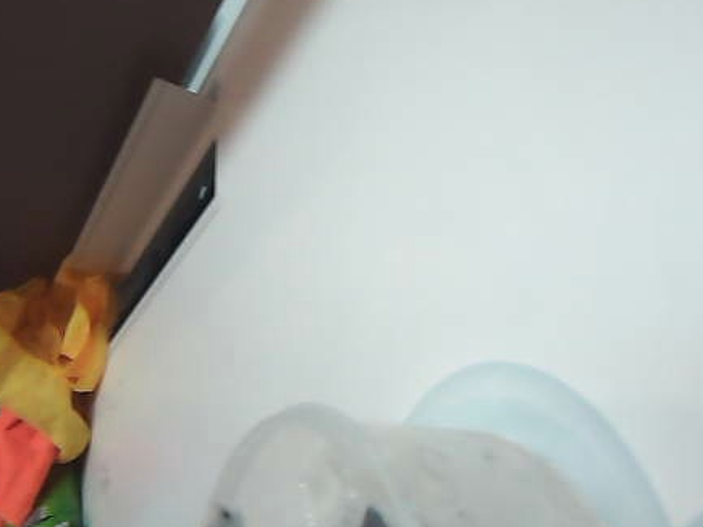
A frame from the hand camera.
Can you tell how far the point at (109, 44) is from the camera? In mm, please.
599 mm.
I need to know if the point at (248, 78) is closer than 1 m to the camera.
Yes.
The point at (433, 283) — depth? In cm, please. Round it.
30 cm.
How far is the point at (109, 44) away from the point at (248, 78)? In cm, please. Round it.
13 cm.
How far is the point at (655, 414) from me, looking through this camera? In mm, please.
199 mm.
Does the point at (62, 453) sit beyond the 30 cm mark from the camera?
Yes.
